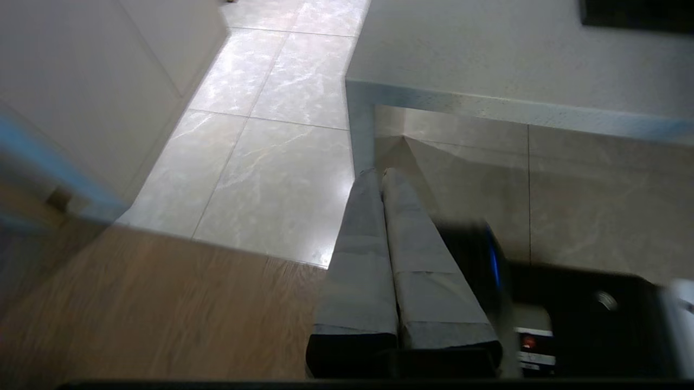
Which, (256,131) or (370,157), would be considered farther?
(256,131)

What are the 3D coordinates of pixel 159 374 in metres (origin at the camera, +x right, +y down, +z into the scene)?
(-0.588, 0.545, 1.104)

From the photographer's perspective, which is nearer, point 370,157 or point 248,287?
point 370,157

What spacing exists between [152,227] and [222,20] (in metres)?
1.137

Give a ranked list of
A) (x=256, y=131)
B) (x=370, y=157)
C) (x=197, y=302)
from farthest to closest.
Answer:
1. (x=256, y=131)
2. (x=197, y=302)
3. (x=370, y=157)

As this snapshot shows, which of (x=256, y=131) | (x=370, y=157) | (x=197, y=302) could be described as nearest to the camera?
(x=370, y=157)

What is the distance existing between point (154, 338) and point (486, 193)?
127.1 cm

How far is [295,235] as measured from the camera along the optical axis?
51.35 inches

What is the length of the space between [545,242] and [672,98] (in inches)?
35.05

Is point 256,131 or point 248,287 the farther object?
point 256,131

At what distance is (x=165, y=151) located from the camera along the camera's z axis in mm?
1532

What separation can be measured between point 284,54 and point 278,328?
1.334m

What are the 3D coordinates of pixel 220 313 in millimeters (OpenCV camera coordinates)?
(-423, 382, 1190)

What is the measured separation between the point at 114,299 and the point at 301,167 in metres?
0.826

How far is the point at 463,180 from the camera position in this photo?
1.347m

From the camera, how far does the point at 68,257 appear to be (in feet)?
4.317

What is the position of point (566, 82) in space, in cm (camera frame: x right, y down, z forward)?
(28.4, -15.4, 44.7)

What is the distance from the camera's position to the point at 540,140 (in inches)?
54.91

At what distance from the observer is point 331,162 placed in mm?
1445

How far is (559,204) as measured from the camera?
50.05 inches

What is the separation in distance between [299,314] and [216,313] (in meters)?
0.286

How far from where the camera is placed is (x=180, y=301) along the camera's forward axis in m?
1.220

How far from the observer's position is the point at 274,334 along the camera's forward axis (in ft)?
3.772
